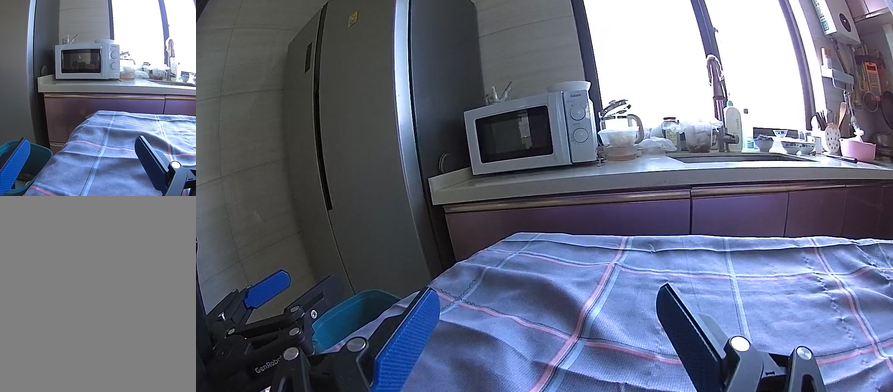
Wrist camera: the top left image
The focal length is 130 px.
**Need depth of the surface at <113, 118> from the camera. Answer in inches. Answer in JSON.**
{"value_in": 17.4}

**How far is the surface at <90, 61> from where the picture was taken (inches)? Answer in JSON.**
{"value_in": 33.7}

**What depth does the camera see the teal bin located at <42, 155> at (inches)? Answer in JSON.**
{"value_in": 13.5}

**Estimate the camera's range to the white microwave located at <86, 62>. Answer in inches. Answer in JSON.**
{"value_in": 33.8}

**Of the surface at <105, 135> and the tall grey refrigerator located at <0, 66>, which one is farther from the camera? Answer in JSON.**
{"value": "tall grey refrigerator located at <0, 66>"}

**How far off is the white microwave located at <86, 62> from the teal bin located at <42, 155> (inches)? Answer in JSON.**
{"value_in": 26.4}

